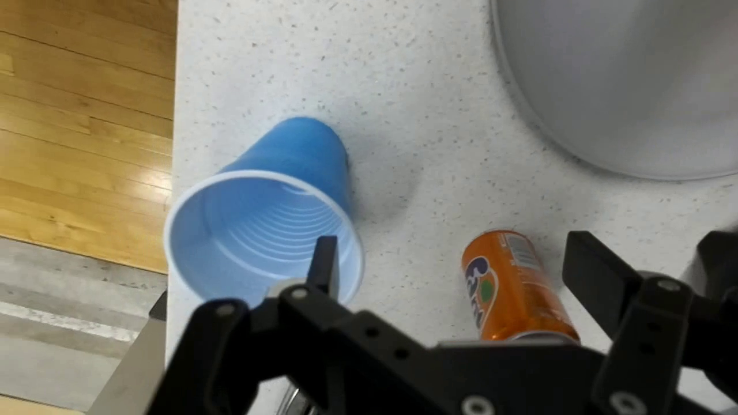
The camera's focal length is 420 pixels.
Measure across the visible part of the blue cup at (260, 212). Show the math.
True span: about 7.9 cm
Edge pixels: (167, 217), (348, 209)
Span in pixels = sqrt((348 - 167)^2 + (217 - 209)^2) = 181 px
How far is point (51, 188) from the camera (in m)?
1.353
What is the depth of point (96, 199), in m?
1.367
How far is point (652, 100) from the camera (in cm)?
26.5
